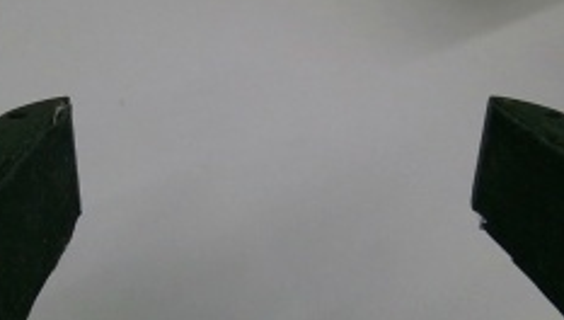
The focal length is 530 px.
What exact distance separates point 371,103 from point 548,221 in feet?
0.48

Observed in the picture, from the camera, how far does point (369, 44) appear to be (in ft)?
0.84

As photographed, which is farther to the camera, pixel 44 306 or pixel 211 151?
pixel 211 151

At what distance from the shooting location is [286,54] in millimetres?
241

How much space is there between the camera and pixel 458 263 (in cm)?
19.0

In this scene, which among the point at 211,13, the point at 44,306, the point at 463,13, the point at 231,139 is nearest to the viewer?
the point at 44,306

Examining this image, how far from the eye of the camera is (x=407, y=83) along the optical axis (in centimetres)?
24.3

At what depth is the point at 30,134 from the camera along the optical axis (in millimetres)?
82

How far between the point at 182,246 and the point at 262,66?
0.10 m

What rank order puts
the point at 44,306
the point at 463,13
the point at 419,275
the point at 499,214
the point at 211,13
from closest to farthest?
the point at 499,214, the point at 44,306, the point at 419,275, the point at 211,13, the point at 463,13

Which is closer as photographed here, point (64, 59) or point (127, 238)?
point (127, 238)

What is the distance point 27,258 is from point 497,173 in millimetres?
82

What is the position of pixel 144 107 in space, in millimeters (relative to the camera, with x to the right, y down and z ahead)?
(-56, -21, 208)

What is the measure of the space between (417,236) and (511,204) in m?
0.10

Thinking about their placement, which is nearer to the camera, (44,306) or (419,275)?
(44,306)

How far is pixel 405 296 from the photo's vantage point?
178 mm

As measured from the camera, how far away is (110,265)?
16.6cm

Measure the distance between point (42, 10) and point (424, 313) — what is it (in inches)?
8.02

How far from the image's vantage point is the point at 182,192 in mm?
187

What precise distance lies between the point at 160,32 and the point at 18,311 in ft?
0.59

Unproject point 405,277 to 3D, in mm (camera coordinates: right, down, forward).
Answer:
(41, 39, 183)

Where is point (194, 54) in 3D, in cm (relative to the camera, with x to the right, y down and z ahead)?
(-3.9, -4.7, 23.1)

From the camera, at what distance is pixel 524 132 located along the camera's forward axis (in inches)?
3.60
